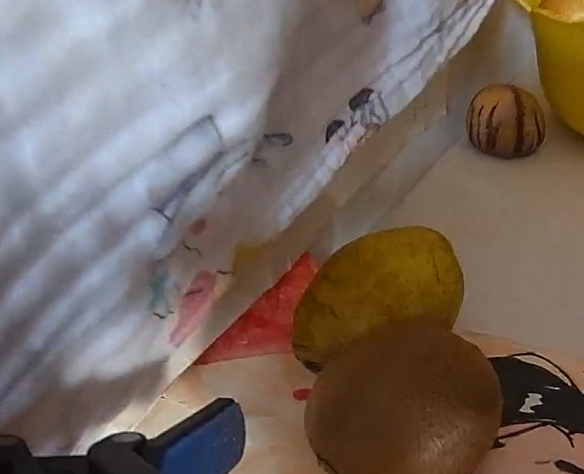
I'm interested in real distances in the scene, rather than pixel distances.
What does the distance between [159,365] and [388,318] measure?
0.253 feet

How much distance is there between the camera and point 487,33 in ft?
1.155

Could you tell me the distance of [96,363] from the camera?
0.404 ft

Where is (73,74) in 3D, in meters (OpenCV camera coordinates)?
(-0.039, -0.028, 0.091)

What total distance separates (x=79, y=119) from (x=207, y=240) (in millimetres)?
68

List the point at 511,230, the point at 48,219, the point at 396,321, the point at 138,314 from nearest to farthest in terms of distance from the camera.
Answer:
the point at 48,219
the point at 138,314
the point at 396,321
the point at 511,230

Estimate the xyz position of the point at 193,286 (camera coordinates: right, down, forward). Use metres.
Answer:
(-0.029, 0.014, 0.162)

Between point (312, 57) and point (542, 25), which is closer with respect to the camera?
point (312, 57)

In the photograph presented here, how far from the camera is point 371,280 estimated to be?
0.194m

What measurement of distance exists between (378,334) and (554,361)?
88 mm

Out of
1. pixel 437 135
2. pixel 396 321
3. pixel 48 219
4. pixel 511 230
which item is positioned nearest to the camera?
pixel 48 219

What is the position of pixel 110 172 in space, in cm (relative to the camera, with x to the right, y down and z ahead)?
(-3.6, -1.3, 10.6)

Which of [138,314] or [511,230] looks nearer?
[138,314]

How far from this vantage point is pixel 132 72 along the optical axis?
0.102 metres

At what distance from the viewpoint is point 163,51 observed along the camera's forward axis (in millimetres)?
106

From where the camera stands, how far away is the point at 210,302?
0.178m

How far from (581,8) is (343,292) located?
249 millimetres

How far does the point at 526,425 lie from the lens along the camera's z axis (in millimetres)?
186

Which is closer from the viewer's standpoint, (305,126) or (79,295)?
(79,295)

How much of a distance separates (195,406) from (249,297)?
0.047 metres

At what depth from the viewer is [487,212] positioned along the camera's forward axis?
29.8 centimetres

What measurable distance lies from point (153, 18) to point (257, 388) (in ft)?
0.508

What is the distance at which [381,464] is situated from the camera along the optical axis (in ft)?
0.493
